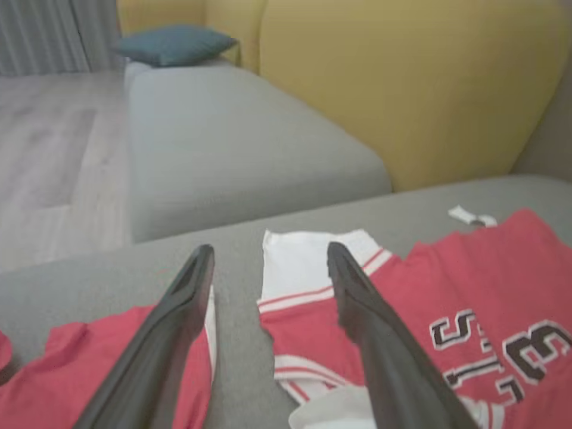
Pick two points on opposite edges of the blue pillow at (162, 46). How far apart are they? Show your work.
Physical size ≈ 62.5 cm
Endpoints: (113, 49), (237, 42)
Apparent size = √((237 − 113)² + (49 − 42)²) = 124 px
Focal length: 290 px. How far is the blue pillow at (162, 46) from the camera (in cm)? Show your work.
Depth = focal length × physical size / apparent size = 290 × 62.5 / 124 = 146.2 cm
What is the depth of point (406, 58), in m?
0.612
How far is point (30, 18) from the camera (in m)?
2.466
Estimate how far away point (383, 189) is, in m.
0.665
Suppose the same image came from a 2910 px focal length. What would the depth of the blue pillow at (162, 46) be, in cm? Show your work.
Depth = focal length × physical size / apparent size = 2910 × 62.5 / 124 = 1466.7 cm
